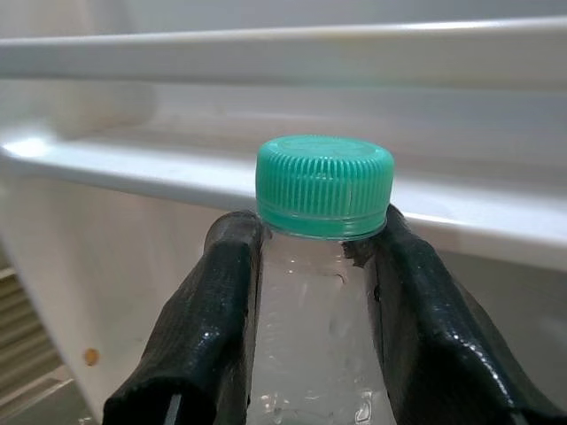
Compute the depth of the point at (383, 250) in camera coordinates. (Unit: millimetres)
about 80 mm
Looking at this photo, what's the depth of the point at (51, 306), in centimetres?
about 22.1 cm
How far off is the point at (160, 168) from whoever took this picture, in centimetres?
about 15.1 cm
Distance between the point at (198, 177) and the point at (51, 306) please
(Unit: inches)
about 6.2 in
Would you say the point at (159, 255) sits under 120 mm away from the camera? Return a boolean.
false
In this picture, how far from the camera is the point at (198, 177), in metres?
about 0.136 m
